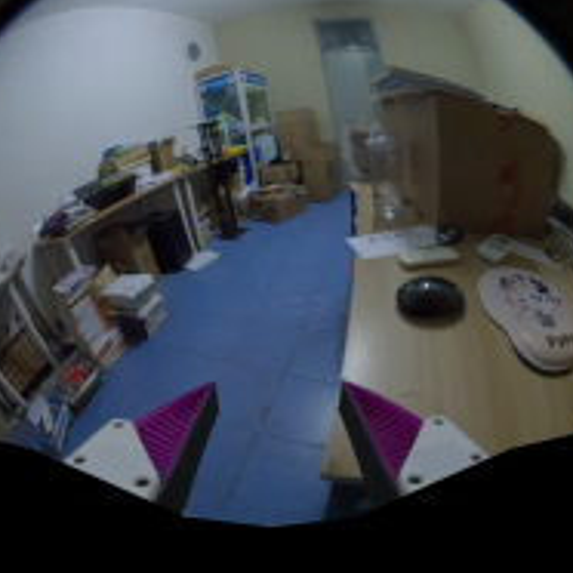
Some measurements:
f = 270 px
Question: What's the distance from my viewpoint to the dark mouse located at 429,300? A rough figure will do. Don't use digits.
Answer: Thirty-one centimetres

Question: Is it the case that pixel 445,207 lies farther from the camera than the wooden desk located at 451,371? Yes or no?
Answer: Yes

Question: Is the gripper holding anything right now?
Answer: No, the gripper is open and empty.

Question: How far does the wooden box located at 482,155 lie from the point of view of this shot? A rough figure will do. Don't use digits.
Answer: Forty centimetres

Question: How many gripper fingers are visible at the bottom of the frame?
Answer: Two

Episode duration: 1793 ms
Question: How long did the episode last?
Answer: 1793 ms

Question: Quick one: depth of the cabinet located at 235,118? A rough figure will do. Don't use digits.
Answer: Two hundred ninety-five centimetres

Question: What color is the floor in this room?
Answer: Blue

